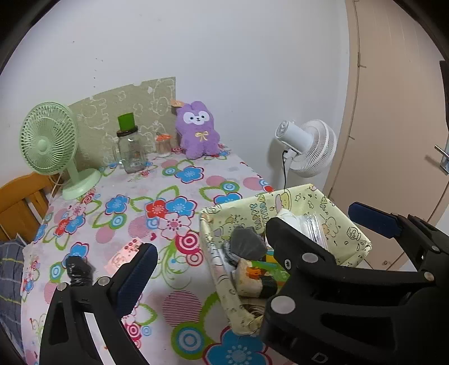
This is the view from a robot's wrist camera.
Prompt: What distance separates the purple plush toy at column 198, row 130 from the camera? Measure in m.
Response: 0.526

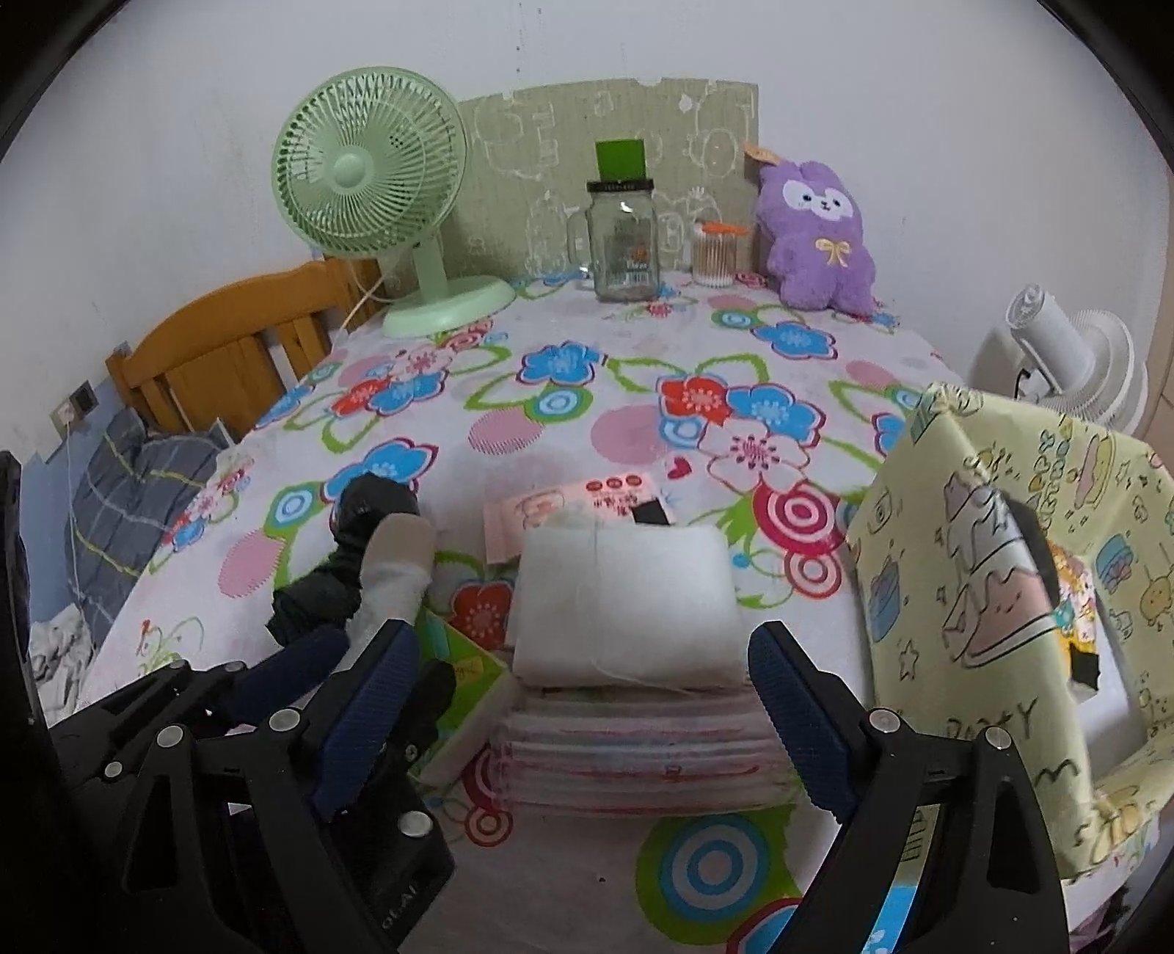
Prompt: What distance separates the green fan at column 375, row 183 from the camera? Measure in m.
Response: 0.307

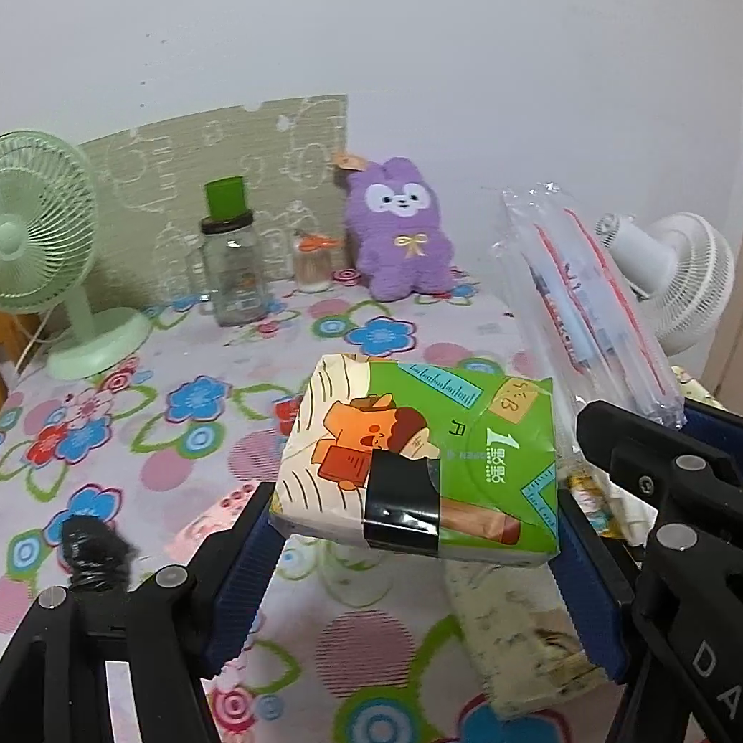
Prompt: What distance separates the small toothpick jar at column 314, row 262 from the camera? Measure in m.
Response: 0.592

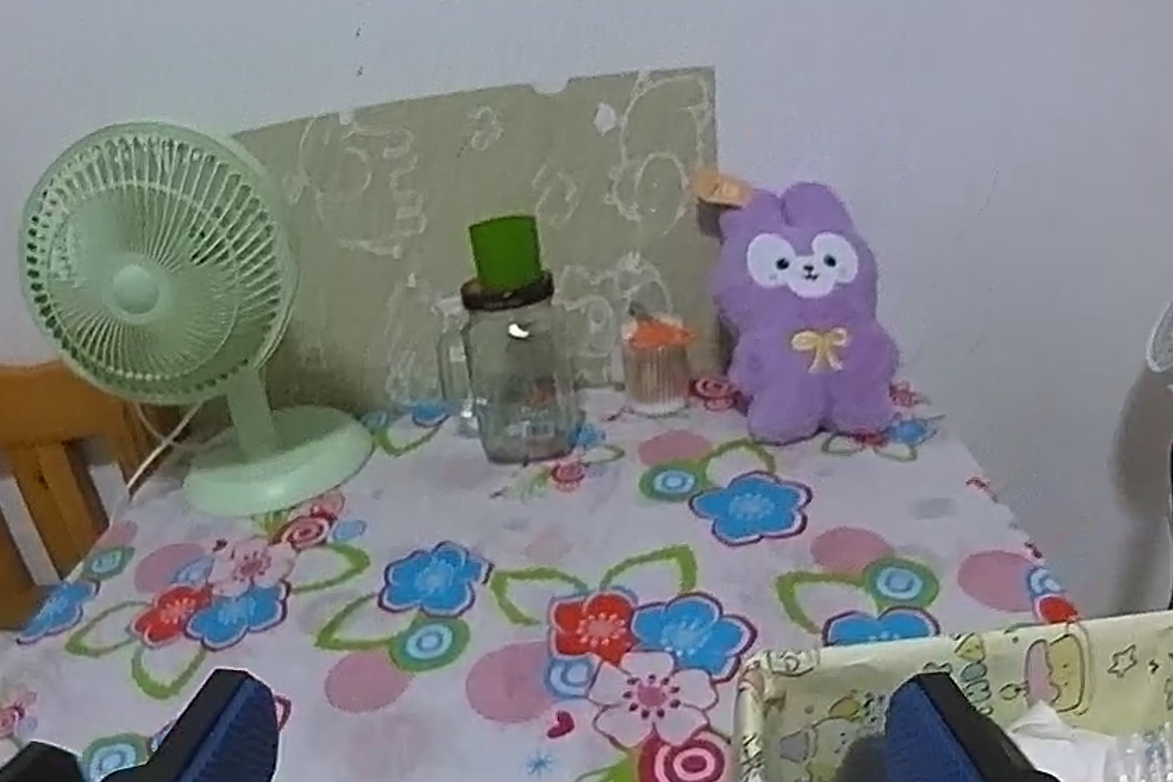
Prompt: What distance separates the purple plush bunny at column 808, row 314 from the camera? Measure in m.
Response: 0.640

